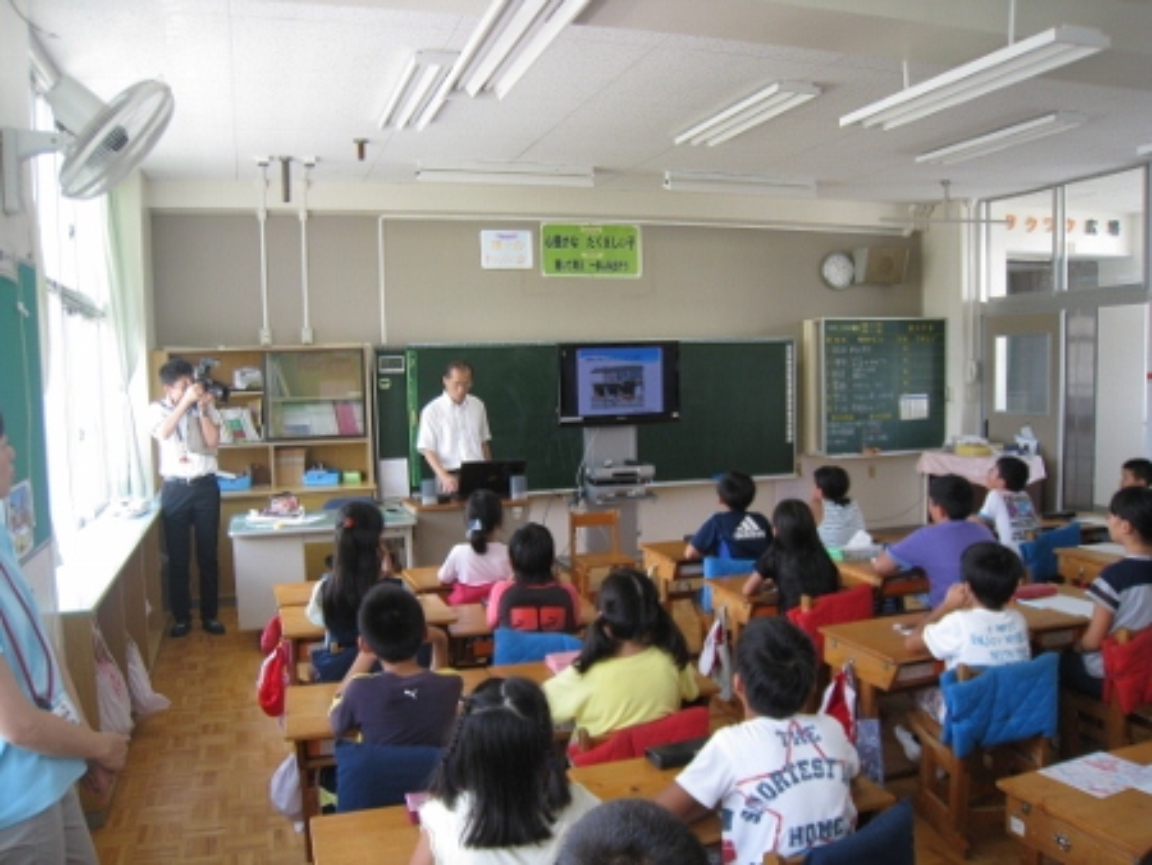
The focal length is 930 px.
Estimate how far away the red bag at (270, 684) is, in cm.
309.6
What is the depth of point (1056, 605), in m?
3.602
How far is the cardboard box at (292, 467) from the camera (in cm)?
652.1
